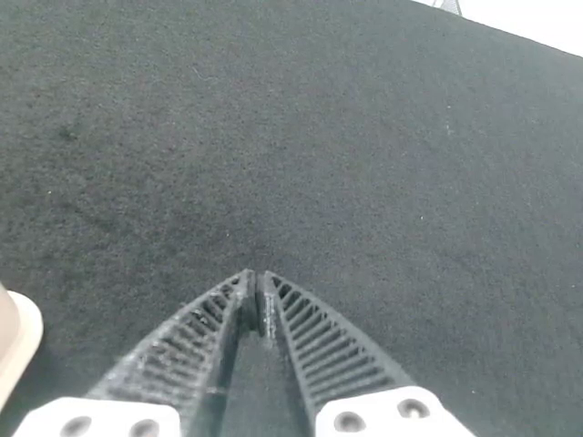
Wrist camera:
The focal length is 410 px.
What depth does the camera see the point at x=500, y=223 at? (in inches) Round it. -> 9
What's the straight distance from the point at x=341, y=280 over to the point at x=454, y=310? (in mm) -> 59
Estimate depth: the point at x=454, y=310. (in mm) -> 207
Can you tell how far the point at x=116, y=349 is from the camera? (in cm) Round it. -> 17
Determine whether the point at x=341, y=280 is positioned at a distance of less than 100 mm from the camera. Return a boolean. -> False
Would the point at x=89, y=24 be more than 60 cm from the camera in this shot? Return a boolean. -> False
